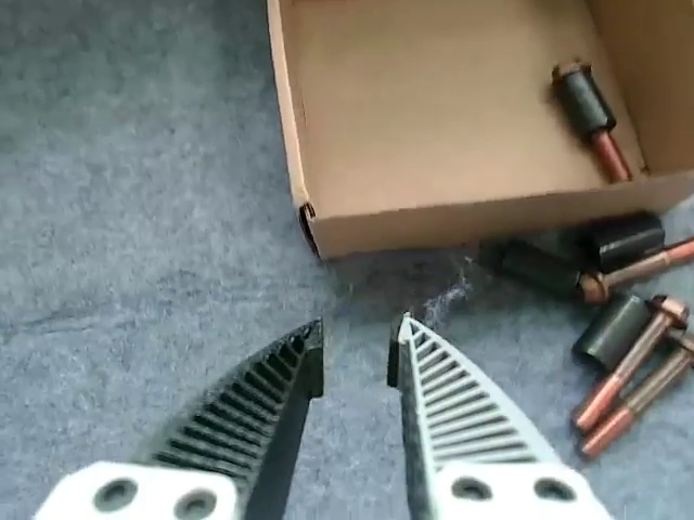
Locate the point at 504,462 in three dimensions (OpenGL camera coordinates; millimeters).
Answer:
(26, -33, -78)

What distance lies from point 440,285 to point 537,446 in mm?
151

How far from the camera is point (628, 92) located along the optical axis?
0.244m

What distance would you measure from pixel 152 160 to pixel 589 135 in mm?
216

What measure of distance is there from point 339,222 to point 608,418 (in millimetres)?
145

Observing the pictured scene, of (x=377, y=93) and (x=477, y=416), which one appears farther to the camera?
(x=377, y=93)

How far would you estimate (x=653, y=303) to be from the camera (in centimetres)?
21.3

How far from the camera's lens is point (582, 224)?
0.228 m

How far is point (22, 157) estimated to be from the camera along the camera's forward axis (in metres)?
0.251

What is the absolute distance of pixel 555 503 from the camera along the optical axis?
6.8 centimetres

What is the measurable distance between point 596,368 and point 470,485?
0.581ft

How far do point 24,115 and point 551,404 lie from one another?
29.3 centimetres

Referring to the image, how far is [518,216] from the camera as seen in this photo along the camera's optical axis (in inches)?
8.03

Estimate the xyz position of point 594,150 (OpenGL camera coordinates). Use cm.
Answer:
(12.4, 5.0, -24.1)

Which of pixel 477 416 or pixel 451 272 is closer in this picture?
pixel 477 416

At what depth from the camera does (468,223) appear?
0.206 metres

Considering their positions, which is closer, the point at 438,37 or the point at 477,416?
the point at 477,416

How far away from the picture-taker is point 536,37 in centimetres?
25.8

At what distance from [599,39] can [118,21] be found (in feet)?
0.846

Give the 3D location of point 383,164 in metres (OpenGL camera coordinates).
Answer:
(0.022, 0.044, -0.242)

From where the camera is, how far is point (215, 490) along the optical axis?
7.1cm
